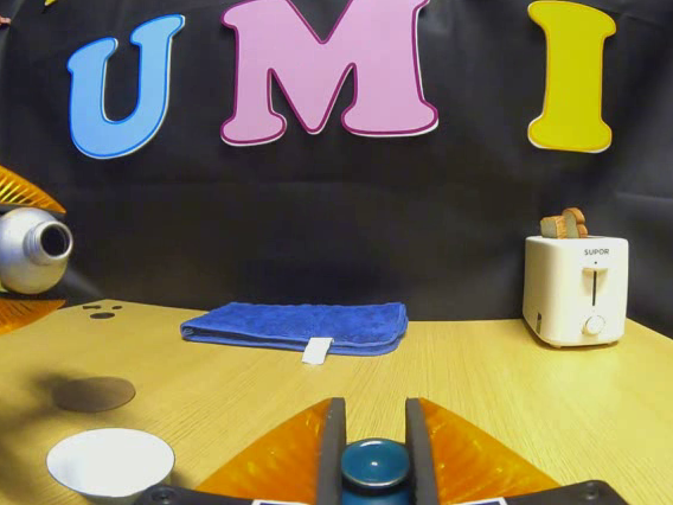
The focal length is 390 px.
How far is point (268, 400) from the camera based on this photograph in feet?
1.034

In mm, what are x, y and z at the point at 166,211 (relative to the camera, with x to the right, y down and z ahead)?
(-300, -78, 620)

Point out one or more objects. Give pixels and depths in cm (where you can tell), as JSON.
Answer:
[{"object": "bottle", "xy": [24, 251]}, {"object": "round brown coaster", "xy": [94, 394], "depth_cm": 29.6}, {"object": "cream toaster", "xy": [576, 286], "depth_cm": 35.0}, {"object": "folded blue towel", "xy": [296, 326], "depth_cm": 51.1}, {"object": "white teacup", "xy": [110, 464]}, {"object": "teacup lid", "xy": [375, 480], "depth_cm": 9.1}]

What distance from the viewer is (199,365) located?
406mm

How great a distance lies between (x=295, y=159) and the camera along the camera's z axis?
54.8 cm

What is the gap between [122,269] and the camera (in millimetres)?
675

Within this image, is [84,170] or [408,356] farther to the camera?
[84,170]

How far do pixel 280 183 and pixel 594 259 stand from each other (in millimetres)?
443

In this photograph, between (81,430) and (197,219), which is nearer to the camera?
(81,430)

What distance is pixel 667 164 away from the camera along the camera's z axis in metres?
0.388

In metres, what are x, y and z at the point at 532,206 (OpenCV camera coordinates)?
(0.283, -0.074, 0.496)

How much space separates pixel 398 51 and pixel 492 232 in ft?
1.079

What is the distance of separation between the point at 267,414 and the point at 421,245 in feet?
1.185

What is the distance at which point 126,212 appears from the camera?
2.087ft

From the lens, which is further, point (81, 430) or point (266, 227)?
point (266, 227)

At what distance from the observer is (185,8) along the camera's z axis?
0.508 metres

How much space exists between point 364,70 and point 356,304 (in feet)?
1.324

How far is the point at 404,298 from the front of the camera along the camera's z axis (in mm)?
581
